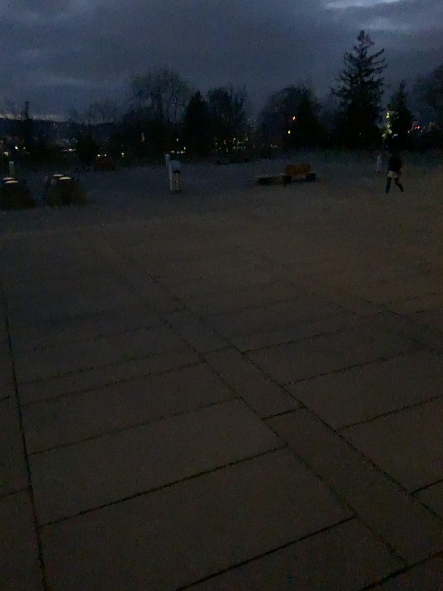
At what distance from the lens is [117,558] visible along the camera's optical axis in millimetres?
2574

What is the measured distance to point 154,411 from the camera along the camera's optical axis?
3.91 metres

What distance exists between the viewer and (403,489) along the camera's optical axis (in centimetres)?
297

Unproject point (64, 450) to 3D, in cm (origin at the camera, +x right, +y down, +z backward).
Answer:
(-109, 112, -343)

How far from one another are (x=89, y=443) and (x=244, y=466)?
1.12 m

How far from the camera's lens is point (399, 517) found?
2.77 metres

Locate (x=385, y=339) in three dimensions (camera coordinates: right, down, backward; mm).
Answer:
(1651, 504, -4926)

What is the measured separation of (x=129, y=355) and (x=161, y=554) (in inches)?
98.0

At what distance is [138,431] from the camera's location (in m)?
3.63

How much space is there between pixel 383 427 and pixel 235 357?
5.29ft

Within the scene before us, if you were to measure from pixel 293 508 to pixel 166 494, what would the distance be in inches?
30.2

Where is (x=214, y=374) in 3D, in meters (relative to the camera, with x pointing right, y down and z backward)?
(-0.05, 0.78, -4.49)

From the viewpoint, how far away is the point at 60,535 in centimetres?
271

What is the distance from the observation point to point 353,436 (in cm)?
350

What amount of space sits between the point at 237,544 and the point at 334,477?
2.62 ft

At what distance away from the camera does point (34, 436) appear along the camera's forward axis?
3.60 metres

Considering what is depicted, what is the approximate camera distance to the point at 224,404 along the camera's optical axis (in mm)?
3988
